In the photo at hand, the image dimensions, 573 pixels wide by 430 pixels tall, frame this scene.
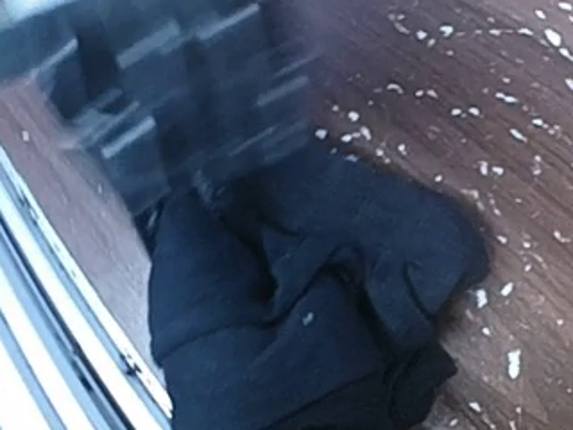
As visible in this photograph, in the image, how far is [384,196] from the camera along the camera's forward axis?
0.19m

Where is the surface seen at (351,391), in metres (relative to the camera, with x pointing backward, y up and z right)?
(-0.149, -0.045, 0.017)

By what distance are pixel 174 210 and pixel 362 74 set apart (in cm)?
9.2

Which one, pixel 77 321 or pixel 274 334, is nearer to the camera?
pixel 274 334

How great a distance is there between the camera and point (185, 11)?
0.457 feet

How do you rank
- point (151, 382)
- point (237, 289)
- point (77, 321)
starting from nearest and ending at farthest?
point (237, 289)
point (151, 382)
point (77, 321)

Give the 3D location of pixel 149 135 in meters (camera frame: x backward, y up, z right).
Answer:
(-0.151, 0.020, -0.035)

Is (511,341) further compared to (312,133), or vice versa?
(312,133)

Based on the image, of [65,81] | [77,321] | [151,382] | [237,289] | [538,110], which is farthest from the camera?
[77,321]

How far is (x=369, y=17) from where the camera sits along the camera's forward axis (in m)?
0.23

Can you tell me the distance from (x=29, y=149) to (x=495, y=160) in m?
0.21

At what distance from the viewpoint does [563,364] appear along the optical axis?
0.16m

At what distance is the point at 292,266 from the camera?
169mm

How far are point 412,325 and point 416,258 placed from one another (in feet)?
0.07

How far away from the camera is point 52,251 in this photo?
257mm

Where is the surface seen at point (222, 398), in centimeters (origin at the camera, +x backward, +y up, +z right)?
(-14.4, -4.5, -1.5)

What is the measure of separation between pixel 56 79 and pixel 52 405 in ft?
0.47

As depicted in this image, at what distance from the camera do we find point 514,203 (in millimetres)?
184

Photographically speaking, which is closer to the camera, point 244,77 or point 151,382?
point 244,77

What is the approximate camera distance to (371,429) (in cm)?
15.1

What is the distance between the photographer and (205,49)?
0.478ft

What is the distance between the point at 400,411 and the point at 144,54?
4.61 inches

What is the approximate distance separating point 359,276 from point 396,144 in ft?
0.19
